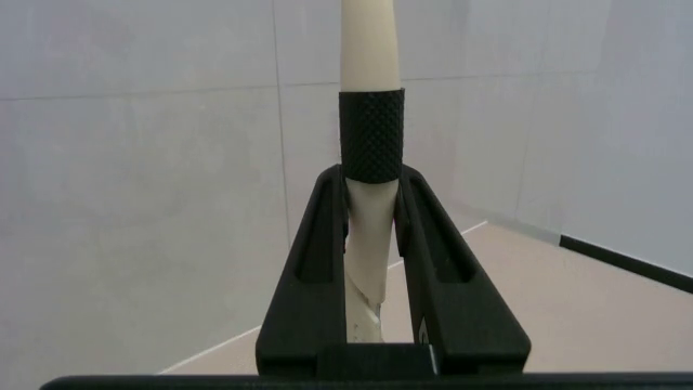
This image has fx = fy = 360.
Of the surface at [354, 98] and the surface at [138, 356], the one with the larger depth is the surface at [138, 356].
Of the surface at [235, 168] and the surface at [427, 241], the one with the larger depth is the surface at [235, 168].
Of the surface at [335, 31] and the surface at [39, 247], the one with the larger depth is the surface at [335, 31].
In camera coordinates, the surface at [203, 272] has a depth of 18 inches.
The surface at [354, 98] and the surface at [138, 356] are 19 inches apart.
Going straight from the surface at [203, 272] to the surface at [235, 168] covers 6 inches.
